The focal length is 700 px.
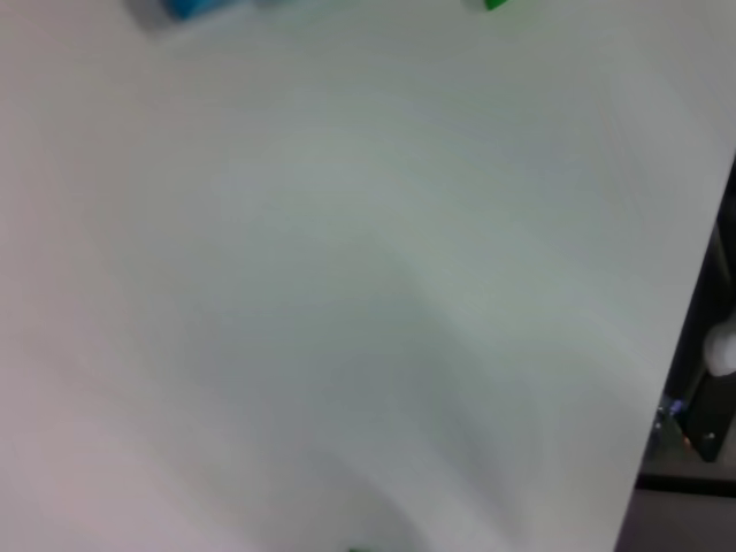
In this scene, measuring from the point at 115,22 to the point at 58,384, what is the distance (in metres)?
0.086

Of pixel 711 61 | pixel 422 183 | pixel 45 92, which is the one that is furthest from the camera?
pixel 711 61

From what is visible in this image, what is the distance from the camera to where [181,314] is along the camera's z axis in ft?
0.548

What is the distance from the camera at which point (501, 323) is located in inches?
8.89

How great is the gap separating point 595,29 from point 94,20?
192 mm

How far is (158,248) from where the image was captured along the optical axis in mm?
166

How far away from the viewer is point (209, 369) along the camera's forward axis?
0.169 m

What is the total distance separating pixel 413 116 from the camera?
217 mm

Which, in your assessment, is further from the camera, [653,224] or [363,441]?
[653,224]

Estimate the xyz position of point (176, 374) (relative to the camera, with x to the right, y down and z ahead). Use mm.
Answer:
(-43, 22, 164)

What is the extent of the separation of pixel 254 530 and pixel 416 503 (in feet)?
0.163

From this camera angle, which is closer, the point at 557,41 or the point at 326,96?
the point at 326,96

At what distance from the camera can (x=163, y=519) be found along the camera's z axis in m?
0.158

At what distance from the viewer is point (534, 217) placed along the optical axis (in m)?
0.241

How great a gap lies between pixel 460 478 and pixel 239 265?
0.300 ft

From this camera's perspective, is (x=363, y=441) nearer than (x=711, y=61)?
Yes

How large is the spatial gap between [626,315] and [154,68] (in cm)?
18.5

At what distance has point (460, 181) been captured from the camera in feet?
0.737

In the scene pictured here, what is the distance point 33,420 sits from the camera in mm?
147

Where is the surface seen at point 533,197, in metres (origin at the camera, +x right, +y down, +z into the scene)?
(0.060, -0.029, 0.243)

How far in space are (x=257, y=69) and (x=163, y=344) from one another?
7.8cm

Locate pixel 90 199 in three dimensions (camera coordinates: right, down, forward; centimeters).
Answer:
(-6.1, -1.8, 15.9)

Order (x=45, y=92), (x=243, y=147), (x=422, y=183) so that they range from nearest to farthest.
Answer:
(x=45, y=92)
(x=243, y=147)
(x=422, y=183)
